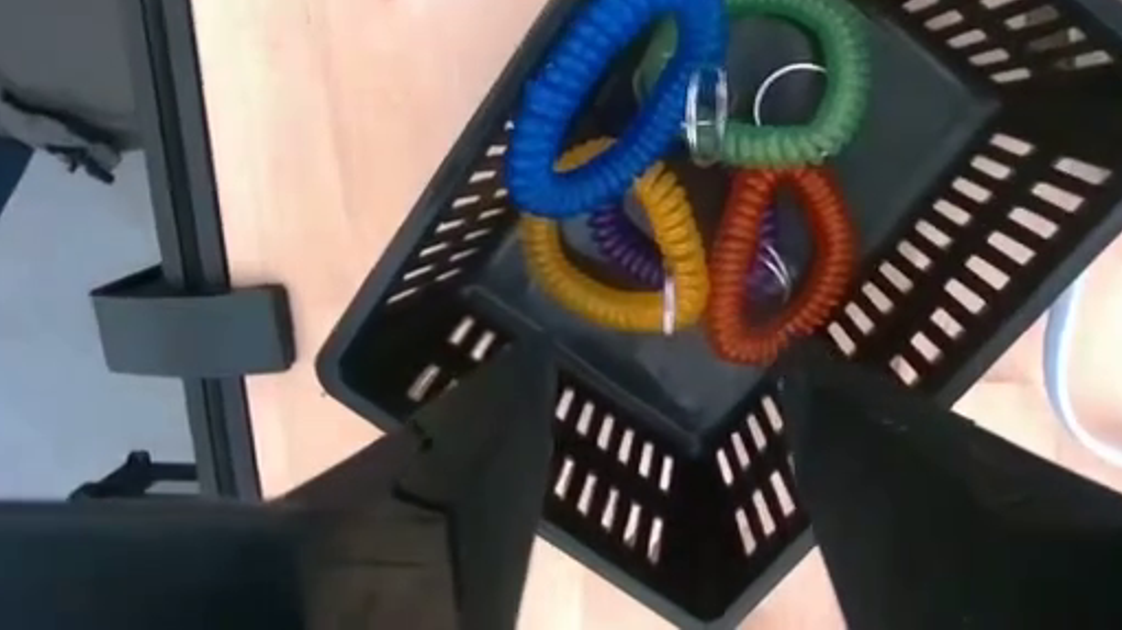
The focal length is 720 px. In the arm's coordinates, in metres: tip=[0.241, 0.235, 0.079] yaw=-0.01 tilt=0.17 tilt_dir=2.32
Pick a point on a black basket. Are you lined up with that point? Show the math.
Black basket: pixel (971, 216)
Where the gripper would land: (691, 253)
Offset right in the picture ≈ 0.066 m
Offset up in the picture ≈ 0.010 m
Picture right, in the arm's axes = (cos(yaw), sin(yaw)) = (cos(-0.01), sin(-0.01)) = (1.000, -0.010)
Picture up, in the arm's axes = (-sin(yaw), cos(yaw)) = (0.010, 1.000)
Move = offset right × picture right + offset up × picture up = 0.066 × (1.000, -0.010) + 0.010 × (0.010, 1.000) = (0.066, 0.009) m
Goal = tip + move = (0.241, 0.235) + (0.066, 0.009) = (0.307, 0.244) m
Length of the move = √(0.066² + 0.009²) = 0.067 m
Lined up (within 0.02 m)? 0.067 ≥ 0.02, so no
